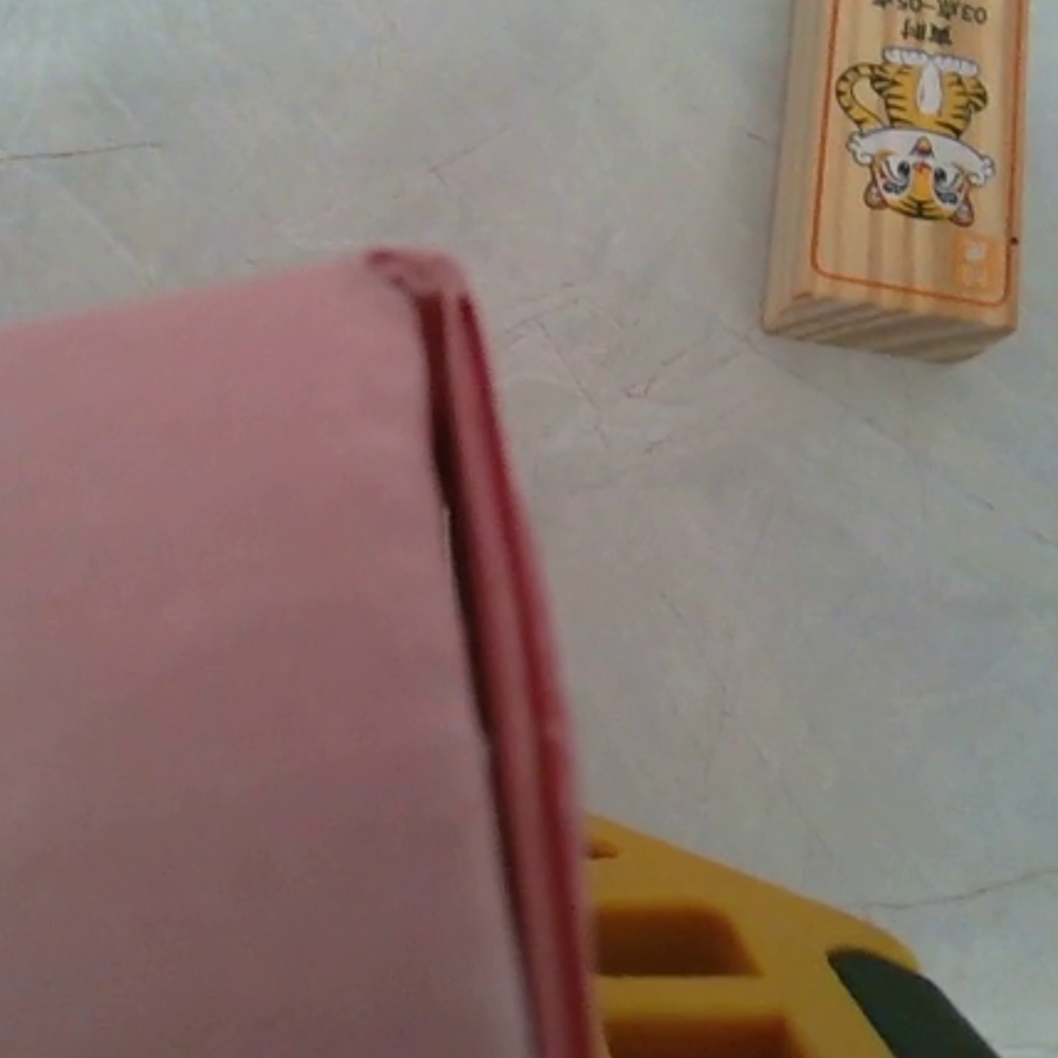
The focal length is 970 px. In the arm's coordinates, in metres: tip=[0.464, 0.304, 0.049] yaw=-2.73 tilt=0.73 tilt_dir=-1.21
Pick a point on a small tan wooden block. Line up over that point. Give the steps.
Small tan wooden block: pixel (898, 198)
Spot straight below the gripper: (464, 830)
Offset right in the picture ≈ 0.058 m
Offset up in the picture ≈ 0.080 m
Picture right, in the arm's axes = (cos(yaw), sin(yaw)) = (cos(-2.73), sin(-2.73)) = (-0.916, -0.400)
Picture up, in the arm's axes = (-sin(yaw), cos(yaw)) = (0.400, -0.916)
Move = offset right * picture right + offset up * picture up = 0.058 * (-0.916, -0.400) + 0.080 * (0.400, -0.916) = (-0.021, -0.096) m
Target = tip + move = (0.464, 0.304) + (-0.021, -0.096) = (0.443, 0.208) m
Length of the move = sqrt((-0.021)^2 + (-0.096)^2) = 0.098 m
Already lined up (within 0.02 m)? 0.098 >= 0.02, so no
